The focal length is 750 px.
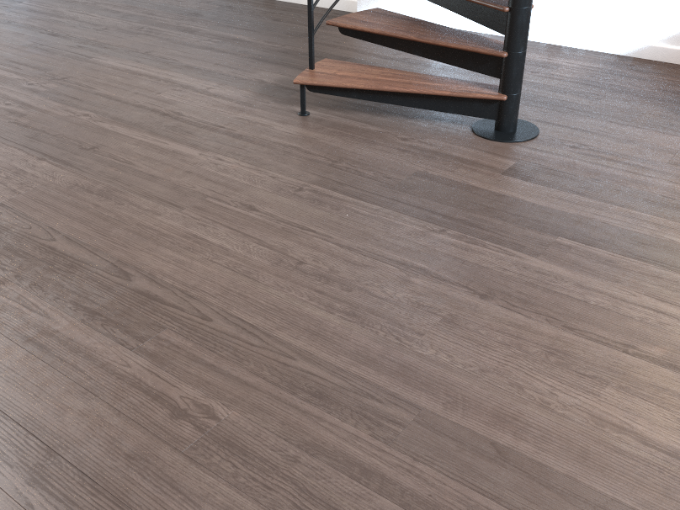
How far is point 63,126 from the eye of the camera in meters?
3.54

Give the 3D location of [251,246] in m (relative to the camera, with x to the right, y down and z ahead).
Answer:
(-0.31, -0.03, 2.56)

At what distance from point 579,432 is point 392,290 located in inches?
28.7

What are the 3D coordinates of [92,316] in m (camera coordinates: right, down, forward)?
(-0.74, 0.19, 2.21)

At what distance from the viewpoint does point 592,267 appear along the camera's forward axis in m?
2.45

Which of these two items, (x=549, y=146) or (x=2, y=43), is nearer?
(x=549, y=146)

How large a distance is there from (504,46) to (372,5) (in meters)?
1.95

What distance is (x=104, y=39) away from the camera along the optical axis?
4875 mm

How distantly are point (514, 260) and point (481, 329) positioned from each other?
0.41 meters

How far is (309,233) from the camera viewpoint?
8.66 ft

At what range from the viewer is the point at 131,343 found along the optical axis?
2.10 m

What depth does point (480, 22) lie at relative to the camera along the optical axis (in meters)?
3.36

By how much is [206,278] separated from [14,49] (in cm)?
318

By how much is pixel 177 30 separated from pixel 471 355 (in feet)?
12.5

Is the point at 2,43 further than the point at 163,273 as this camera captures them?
Yes

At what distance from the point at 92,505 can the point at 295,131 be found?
2.19m

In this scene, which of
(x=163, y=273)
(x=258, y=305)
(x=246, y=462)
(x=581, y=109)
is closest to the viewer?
(x=246, y=462)

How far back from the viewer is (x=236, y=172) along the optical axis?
308 cm

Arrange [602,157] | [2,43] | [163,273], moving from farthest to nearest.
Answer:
[2,43], [602,157], [163,273]

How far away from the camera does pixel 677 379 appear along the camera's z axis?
197 cm

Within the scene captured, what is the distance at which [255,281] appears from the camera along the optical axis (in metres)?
2.37

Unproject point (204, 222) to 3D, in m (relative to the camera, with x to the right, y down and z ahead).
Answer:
(-0.50, -0.12, 2.71)

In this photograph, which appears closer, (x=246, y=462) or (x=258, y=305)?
(x=246, y=462)
